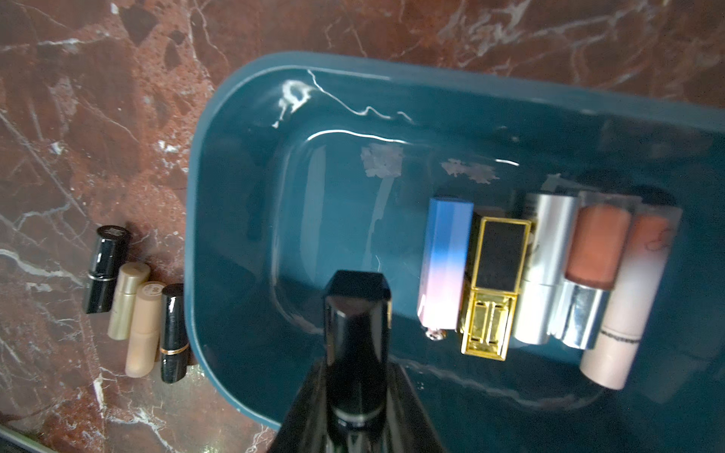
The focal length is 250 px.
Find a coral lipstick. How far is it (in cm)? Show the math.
Pixel: (596, 255)
Endpoints: (564, 342), (611, 194)
Apparent span = √((611 - 564)² + (342 - 194)²) = 155 px
Real span ≈ 7.4 cm
Distance = focal length × real span / apparent span = 250 × 7.4 / 155 = 11.9 cm
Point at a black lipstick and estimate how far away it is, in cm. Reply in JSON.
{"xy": [354, 325], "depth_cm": 6.9}
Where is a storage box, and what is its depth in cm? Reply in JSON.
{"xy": [220, 164], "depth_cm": 12.2}
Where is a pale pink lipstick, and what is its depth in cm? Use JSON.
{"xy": [631, 297], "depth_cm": 12.5}
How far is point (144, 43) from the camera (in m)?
0.18
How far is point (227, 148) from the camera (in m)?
0.12
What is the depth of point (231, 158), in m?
0.13
